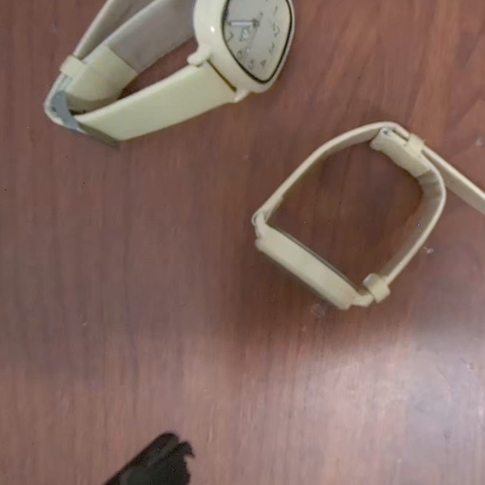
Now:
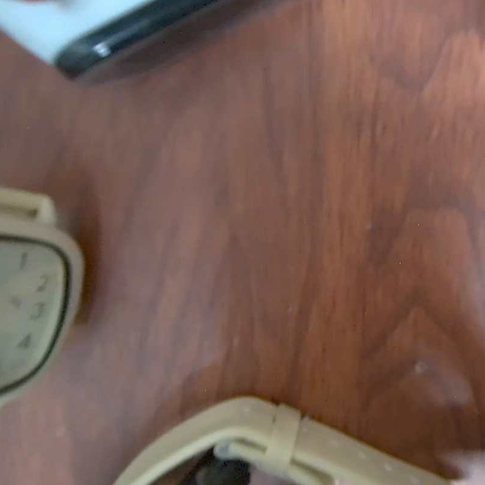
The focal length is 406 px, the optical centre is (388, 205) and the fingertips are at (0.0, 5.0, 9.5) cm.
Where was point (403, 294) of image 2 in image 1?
[473, 90]
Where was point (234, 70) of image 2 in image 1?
out of view
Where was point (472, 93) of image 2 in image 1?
out of view
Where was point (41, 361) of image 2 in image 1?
[270, 76]
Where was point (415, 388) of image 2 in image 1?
[476, 155]
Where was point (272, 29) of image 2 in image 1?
out of view
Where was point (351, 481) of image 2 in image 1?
[454, 178]
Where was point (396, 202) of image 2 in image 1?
[474, 30]
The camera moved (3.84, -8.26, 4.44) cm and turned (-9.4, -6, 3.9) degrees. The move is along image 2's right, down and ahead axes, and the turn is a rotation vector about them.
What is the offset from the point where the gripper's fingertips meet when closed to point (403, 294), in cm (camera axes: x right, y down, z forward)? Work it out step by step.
Match in image 1: (473, 90)
Lens distortion: small
Corrected for the turn = (473, 90) rotated by (9.4, 6, -3.9) degrees = (515, 2)
Parallax in y = 2 - 294 = -292 px
Pixels from centre = 2 - 205 = -203 px
Depth = (focal length × move down - pixels from centre × move ahead) / parallax = (406 × (-8.26) - (-203) × 4.44) / (-292) = (-3353.56 - (-901.32)) / (-292) = -2452.24 / (-292) = 8.4 cm
Right of the camera = (x - centre x) × depth / focal length = (403 - 388) × 8.4 / 406 = 0.3 cm
Down from the camera = (y - centre y) × depth / focal length = (294 - 205) × 8.4 / 406 = 1.8 cm
From the fingertips = (right, down, depth) - fingertips = (0.3, 1.8, 8.4) - (0.0, 5.0, 9.5) = (0.3, -3.2, -1.1) cm
Is that point where the fingertips would close? no
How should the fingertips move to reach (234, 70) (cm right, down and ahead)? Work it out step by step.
Match in image 1: out of view, so can't triangulate
Depth ≈ 7.7 cm
Right of the camera ≈ -2.9 cm
Down from the camera ≈ -2.4 cm
From the fingertips = (right, down, depth) - fingertips = (-2.9, -2.4, 7.7) - (0.0, 5.0, 9.5) = (-2.9, -7.4, -1.8) cm
Is that point where the fingertips would close? no
